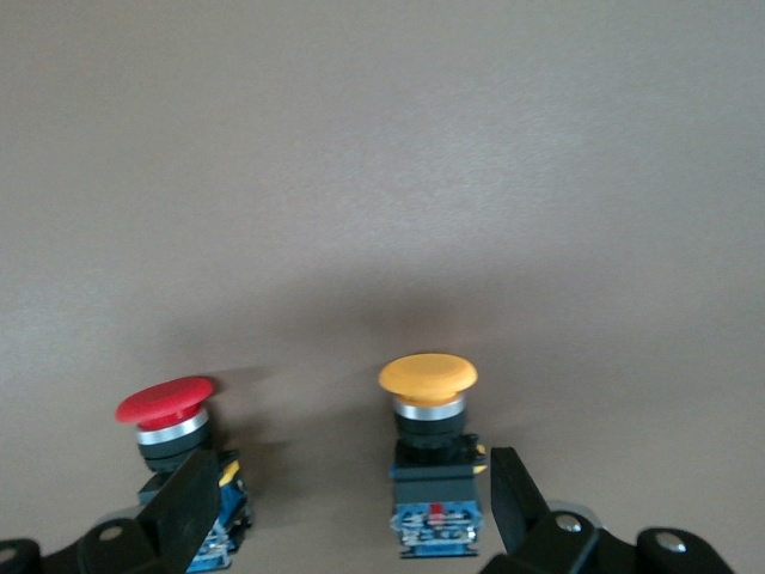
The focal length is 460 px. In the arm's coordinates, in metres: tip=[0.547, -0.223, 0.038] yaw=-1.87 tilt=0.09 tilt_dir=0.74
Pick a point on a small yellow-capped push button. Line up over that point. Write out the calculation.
Small yellow-capped push button: at (428, 379)
Spot straight below the gripper: (368, 412)
Error right in the image ≈ 0.026 m
Error up in the image ≈ 0.023 m
Image right, in the arm's axes = (cos(yaw), sin(yaw)) = (cos(-1.87), sin(-1.87)) = (-0.295, -0.956)
Image up, in the arm's axes = (-sin(yaw), cos(yaw)) = (0.956, -0.295)
Move = error right · image right + error up · image up = 0.026 · (-0.295, -0.956) + 0.023 · (0.956, -0.295) = (0.014, -0.032) m
Target = tip + move = (0.547, -0.223) + (0.014, -0.032) = (0.561, -0.255) m
Distance to move = √(0.014² + (-0.032)²) = 0.035 m
Lined up before the move (within 0.02 m)? 0.035 ≥ 0.02, so no
